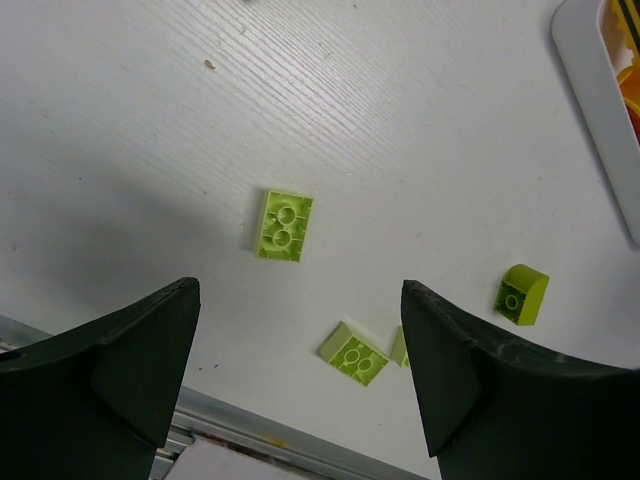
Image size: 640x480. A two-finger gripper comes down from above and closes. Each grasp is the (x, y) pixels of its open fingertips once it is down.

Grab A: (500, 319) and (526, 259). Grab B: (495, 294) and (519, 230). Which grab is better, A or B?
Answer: A

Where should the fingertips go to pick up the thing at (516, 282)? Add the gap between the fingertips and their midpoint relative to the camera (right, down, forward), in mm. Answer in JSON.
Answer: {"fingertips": [[489, 322], [538, 259]], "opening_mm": 73, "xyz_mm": [187, 44, 361]}

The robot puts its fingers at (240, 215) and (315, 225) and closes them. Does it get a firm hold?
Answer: Yes

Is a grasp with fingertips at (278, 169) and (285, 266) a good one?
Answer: Yes

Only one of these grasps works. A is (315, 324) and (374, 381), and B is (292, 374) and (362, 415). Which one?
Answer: A

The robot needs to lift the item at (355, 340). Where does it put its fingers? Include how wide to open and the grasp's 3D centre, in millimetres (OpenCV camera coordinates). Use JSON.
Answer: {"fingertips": [[331, 373], [372, 325]], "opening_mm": 54, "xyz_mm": [34, 89, 332]}

